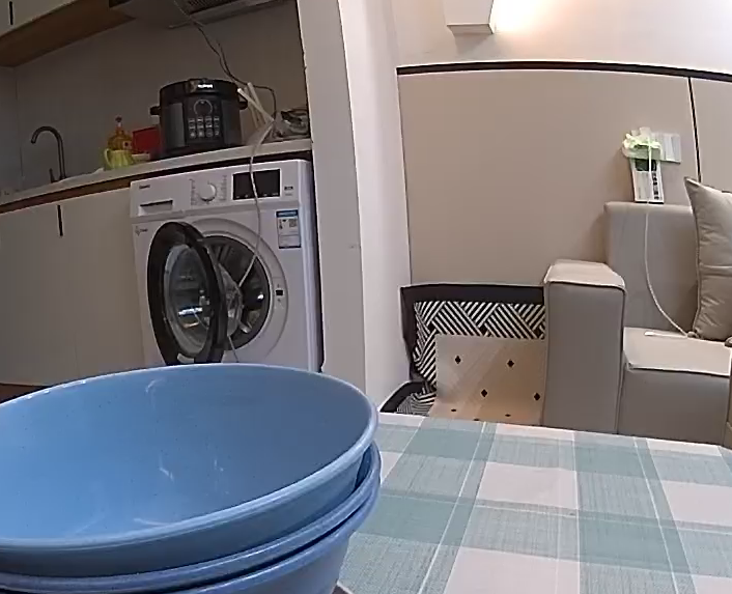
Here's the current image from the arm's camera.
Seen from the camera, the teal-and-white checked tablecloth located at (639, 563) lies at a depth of 33.7cm.
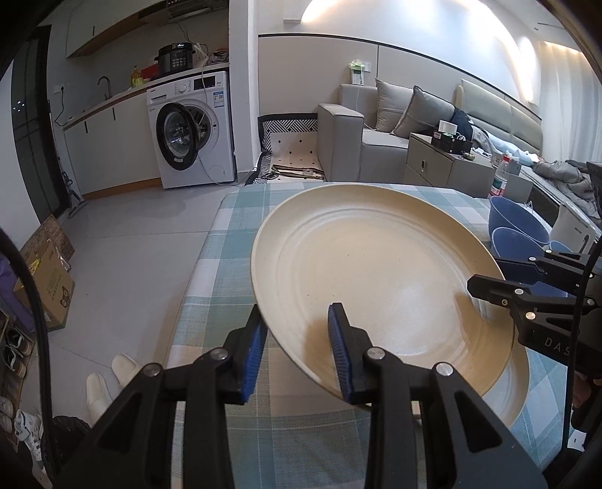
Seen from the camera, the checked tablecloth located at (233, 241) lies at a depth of 36.4cm.
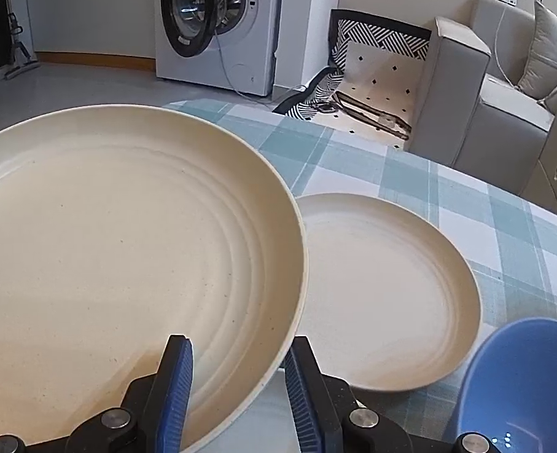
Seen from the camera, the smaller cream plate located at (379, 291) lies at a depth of 29.8cm.
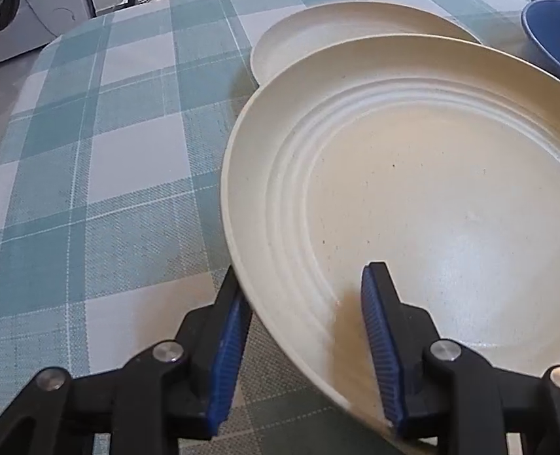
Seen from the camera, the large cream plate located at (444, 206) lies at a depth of 15.2cm.
